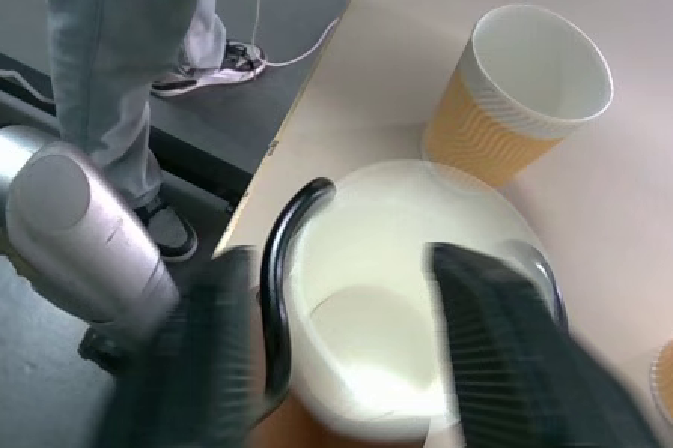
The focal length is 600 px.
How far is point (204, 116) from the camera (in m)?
1.229
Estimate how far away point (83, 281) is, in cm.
41.3
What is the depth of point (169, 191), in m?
1.121
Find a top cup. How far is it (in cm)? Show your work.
Pixel: (532, 80)
Opposite edges: (486, 182), (564, 19)
Size in the image = √((564 - 486)² + (182 - 19)²) = 181 px
Physical size ≈ 8.8 cm
Depth = focal length × physical size / size in the image = 600 × 8.8 / 181 = 29.2 cm
